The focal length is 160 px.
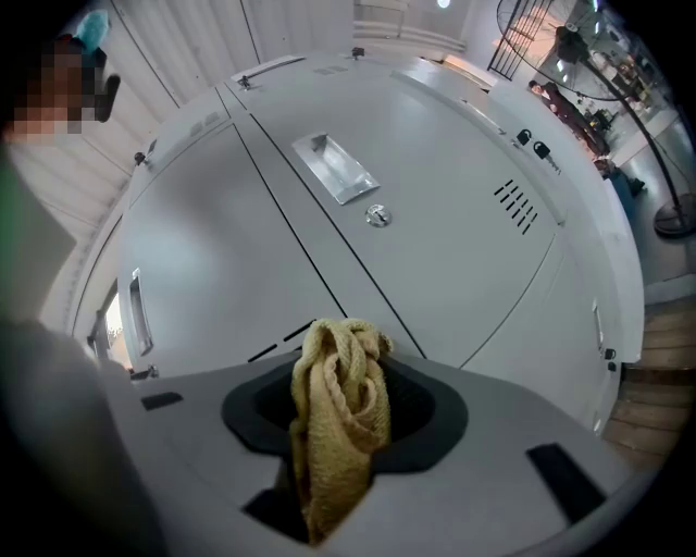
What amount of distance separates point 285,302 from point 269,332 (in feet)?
0.086

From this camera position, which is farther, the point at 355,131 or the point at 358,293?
the point at 355,131

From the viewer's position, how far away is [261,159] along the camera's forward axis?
5.94 inches

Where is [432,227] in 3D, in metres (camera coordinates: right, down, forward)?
(0.073, -0.039, 0.130)

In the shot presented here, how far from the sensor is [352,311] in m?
0.117

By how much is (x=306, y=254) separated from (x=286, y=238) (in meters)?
0.022

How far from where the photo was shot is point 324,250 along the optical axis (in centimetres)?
12.7

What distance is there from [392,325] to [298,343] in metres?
0.070

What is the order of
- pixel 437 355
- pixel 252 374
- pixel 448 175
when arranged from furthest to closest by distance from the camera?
1. pixel 448 175
2. pixel 437 355
3. pixel 252 374

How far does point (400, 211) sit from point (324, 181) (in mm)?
75

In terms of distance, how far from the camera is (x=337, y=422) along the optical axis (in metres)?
0.062

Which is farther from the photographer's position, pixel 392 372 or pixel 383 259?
pixel 383 259

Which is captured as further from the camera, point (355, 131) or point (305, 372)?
point (355, 131)

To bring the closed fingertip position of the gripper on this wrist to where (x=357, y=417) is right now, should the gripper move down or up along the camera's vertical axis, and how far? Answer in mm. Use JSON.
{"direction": "down", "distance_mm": 20}

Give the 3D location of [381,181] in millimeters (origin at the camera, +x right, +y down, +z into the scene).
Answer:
(31, -86, 140)

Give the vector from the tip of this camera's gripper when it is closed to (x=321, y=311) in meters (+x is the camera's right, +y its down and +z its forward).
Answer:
(-0.012, -0.025, 0.011)

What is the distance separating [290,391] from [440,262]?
0.449ft

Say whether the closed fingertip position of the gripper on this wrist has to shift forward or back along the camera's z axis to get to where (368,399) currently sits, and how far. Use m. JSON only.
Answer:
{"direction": "back", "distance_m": 0.033}

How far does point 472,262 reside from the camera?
123mm

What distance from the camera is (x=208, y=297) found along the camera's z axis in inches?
4.69

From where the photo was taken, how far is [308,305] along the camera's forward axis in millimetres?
118

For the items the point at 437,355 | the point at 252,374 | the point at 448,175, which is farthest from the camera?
the point at 448,175

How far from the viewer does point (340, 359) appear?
0.081 metres

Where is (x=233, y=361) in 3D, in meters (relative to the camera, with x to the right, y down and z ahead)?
(-0.093, 0.072, 0.108)

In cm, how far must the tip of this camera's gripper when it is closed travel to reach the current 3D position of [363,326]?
2.6

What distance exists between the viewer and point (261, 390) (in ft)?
0.180

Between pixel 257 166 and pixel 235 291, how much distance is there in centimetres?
13.4
